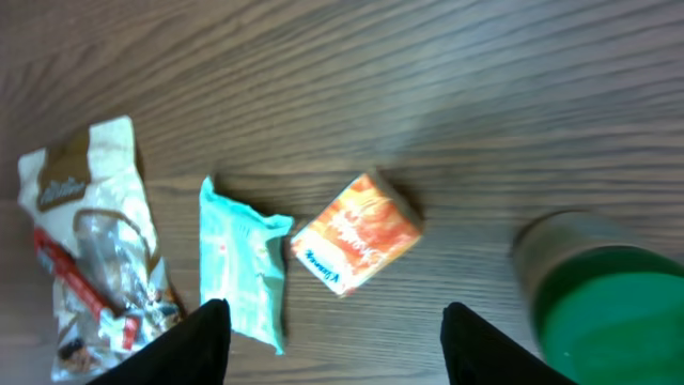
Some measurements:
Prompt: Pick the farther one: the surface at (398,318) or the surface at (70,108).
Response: surface at (70,108)

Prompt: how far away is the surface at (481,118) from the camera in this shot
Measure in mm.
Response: 204

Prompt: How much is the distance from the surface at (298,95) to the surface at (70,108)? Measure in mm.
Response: 227

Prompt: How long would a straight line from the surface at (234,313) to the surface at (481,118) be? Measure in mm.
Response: 231

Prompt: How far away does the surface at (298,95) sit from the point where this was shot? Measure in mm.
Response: 238

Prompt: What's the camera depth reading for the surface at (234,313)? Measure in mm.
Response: 276

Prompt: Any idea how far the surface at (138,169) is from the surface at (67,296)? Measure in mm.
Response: 154

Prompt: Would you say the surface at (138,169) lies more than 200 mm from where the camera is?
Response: yes

